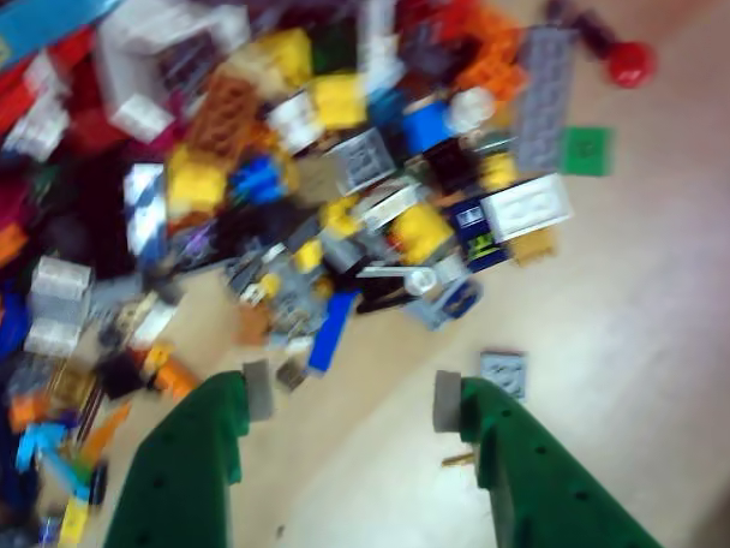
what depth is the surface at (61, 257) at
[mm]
174
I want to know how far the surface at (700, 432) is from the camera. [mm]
179
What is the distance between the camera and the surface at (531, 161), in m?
0.187
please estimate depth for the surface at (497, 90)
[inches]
7.0
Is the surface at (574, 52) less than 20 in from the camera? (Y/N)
Y
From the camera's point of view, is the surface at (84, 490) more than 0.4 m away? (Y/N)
N
